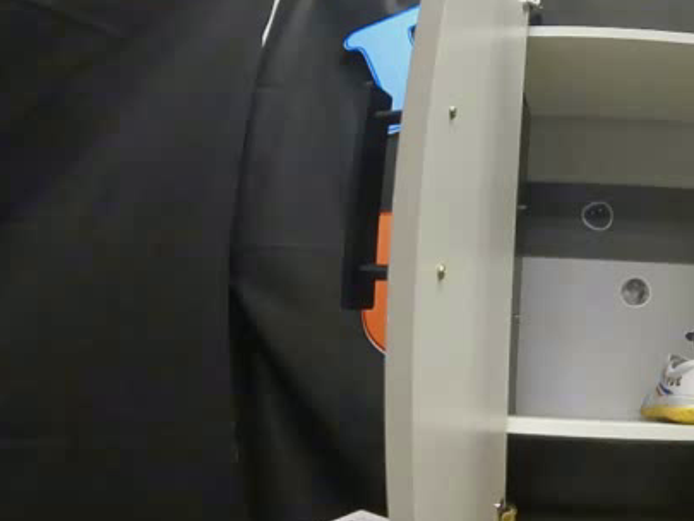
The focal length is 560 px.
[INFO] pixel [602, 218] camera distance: 678 millimeters
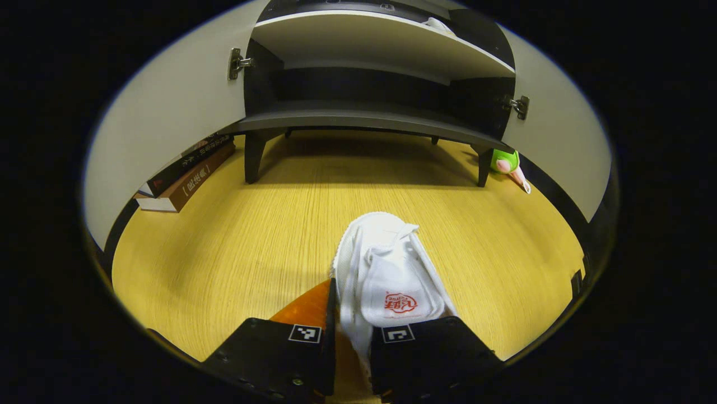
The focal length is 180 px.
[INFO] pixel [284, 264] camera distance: 175 millimeters
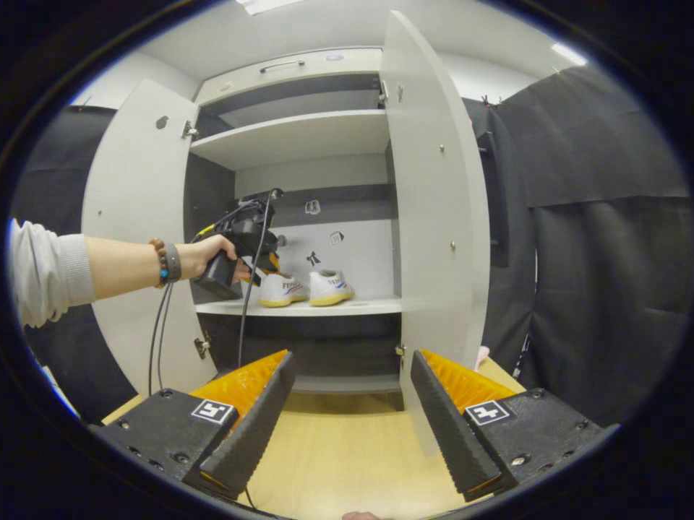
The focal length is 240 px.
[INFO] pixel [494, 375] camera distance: 514 millimeters
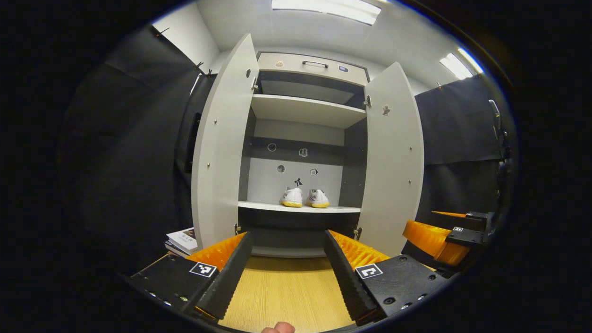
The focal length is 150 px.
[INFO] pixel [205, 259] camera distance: 76 millimeters
